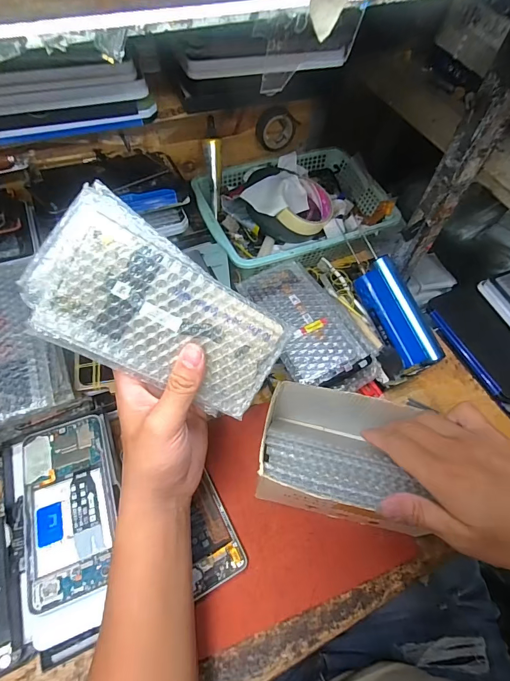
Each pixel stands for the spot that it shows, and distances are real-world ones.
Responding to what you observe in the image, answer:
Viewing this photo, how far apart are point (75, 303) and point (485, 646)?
0.56 meters

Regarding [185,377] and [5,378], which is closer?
[185,377]

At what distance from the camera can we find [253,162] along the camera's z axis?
555 mm

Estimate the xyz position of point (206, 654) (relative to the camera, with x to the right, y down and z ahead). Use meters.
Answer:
(-0.042, 0.270, 0.318)

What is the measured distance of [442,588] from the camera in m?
0.44

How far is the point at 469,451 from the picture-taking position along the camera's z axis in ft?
0.91

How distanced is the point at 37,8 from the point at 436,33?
0.46 metres

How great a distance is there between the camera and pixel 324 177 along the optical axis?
600 millimetres

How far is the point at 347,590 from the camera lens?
1.150 feet

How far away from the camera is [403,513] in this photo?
0.928 feet

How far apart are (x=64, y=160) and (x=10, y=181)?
0.215 feet

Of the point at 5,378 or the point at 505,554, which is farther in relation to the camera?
the point at 5,378

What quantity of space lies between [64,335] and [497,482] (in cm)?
31.5

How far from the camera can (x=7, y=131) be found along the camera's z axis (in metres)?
0.34

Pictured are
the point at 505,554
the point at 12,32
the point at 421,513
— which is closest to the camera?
the point at 12,32

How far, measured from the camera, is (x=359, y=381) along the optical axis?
43.8 centimetres

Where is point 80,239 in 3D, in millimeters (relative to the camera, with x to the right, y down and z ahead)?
(-113, -66, 240)

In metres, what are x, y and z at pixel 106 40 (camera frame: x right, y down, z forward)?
(-0.061, -0.124, 0.153)

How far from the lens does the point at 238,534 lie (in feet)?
1.19

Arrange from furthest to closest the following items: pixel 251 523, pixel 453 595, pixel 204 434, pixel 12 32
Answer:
pixel 453 595
pixel 251 523
pixel 204 434
pixel 12 32

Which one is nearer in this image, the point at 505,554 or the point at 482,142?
the point at 505,554

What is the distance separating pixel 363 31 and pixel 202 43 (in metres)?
0.22

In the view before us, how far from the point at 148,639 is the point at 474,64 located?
58.0 centimetres
